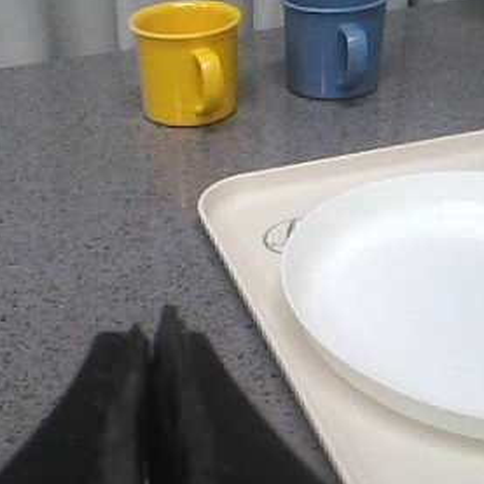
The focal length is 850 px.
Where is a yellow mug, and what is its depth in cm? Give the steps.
Location: (186, 55)
Edges: (138, 62), (236, 62)
Apparent size = 236 − 138 = 98 px
True size ≈ 6.8 cm
Depth = focal length × true size / apparent size = 850 × 6.8 / 98 = 59.0 cm
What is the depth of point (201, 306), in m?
0.414
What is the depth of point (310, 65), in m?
0.614
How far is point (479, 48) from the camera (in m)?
0.689
